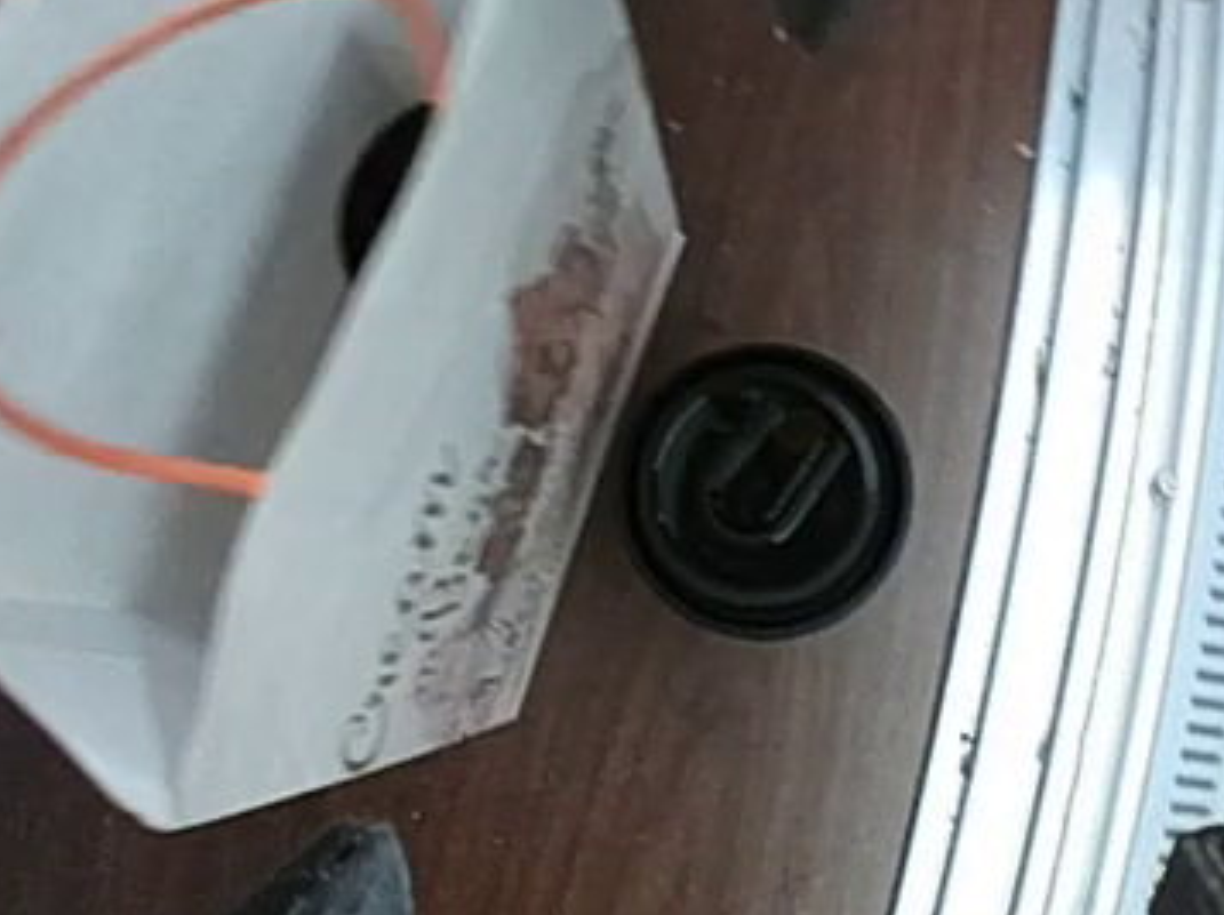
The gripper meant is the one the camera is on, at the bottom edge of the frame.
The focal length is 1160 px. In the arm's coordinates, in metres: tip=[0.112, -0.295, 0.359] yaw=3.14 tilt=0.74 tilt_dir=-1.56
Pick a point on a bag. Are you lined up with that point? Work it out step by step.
Bag: pixel (234, 632)
Spot straight below the gripper: (789, 717)
Gap right in the image ≈ -0.090 m
Gap up in the image ≈ 0.021 m
Image right, in the arm's axes = (cos(yaw), sin(yaw)) = (cos(3.14), sin(3.14)) = (-1.000, 0.002)
Image up, in the arm's axes = (-sin(yaw), cos(yaw)) = (-0.002, -1.000)
Move = gap right × image right + gap up × image up = -0.090 × (-1.000, 0.002) + 0.021 × (-0.002, -1.000) = (0.090, -0.021) m
New position = tip + move = (0.112, -0.295) + (0.090, -0.021) = (0.202, -0.316) m
Length of the move = √(0.090² + (-0.021)²) = 0.092 m
Lined up (within 0.02 m)? 0.092 ≥ 0.02, so no
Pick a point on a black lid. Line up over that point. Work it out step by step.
Black lid: pixel (821, 502)
Spot straight below the gripper: (789, 717)
Gap right in the image ≈ 0.010 m
Gap up in the image ≈ 0.071 m
Image right, in the arm's axes = (cos(yaw), sin(yaw)) = (cos(3.14), sin(3.14)) = (-1.000, 0.002)
Image up, in the arm's axes = (-sin(yaw), cos(yaw)) = (-0.002, -1.000)
Move = gap right × image right + gap up × image up = 0.010 × (-1.000, 0.002) + 0.071 × (-0.002, -1.000) = (-0.010, -0.071) m
New position = tip + move = (0.112, -0.295) + (-0.010, -0.071) = (0.102, -0.366) m
Length of the move = √((-0.010)² + (-0.071)²) = 0.072 m
Lined up to begin with (within 0.02 m)? 0.072 ≥ 0.02, so no
